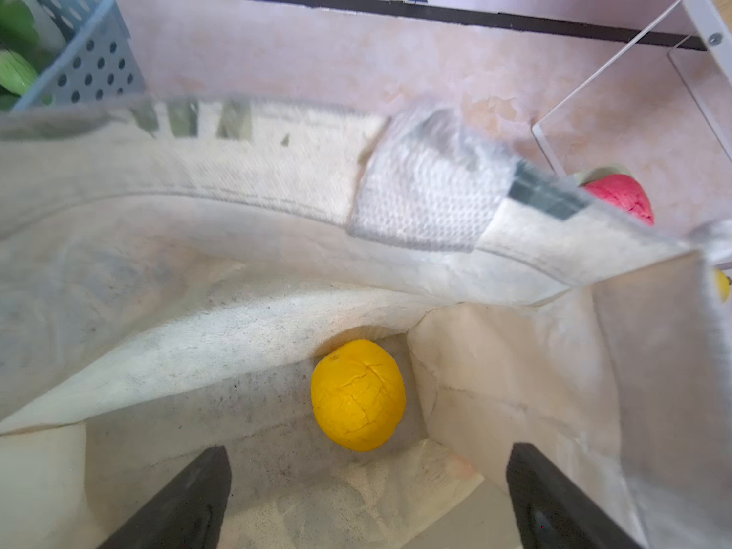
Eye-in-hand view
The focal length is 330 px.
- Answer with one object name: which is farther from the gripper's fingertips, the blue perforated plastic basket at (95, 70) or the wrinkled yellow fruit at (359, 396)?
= blue perforated plastic basket
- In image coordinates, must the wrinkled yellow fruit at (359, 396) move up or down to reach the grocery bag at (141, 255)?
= up
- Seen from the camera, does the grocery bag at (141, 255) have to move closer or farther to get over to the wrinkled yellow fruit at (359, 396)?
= farther
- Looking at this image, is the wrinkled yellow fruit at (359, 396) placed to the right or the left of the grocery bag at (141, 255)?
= right
